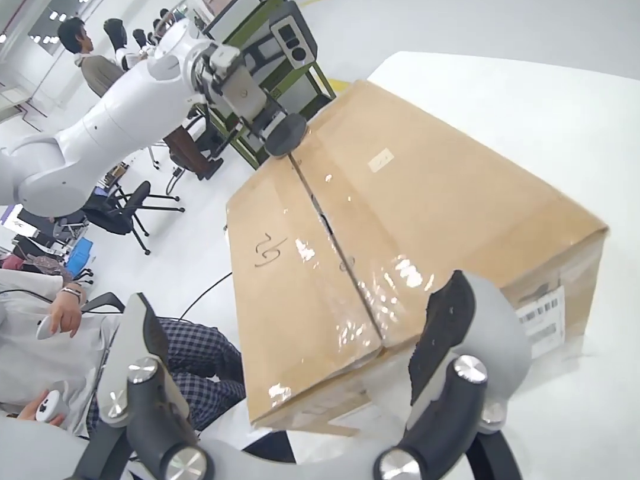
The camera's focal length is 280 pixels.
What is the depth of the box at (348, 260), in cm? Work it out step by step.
Real size ≈ 25.2 cm
Endpoints: (237, 304), (545, 183)
Size in pixels = √((545 − 237)² + (304 − 183)²) = 331 px
Depth = focal length × real size ÷ size in pixels = 280 × 25.2 ÷ 331 = 21.3 cm
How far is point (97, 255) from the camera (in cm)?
405.8
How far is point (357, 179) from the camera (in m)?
0.25
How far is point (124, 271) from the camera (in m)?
3.07
